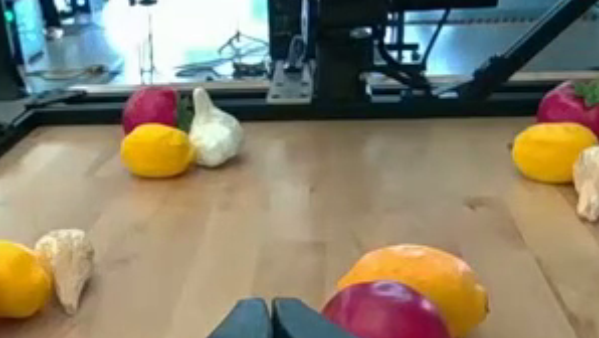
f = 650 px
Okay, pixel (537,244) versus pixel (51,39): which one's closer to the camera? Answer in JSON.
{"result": "pixel (537,244)"}

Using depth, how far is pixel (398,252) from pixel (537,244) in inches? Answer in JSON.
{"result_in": 5.8}

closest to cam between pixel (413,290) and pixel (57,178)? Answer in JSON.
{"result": "pixel (413,290)"}

